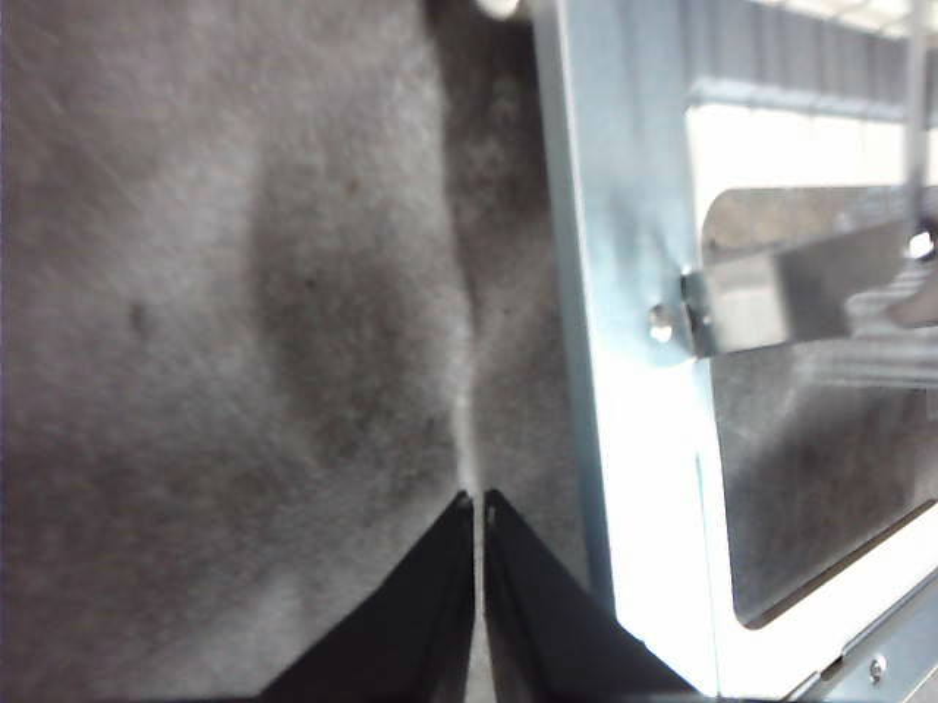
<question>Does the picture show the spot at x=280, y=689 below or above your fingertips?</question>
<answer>Below</answer>
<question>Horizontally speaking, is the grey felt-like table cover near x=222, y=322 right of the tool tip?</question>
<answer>No</answer>
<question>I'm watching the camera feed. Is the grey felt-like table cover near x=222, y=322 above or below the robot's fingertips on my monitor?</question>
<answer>Above</answer>
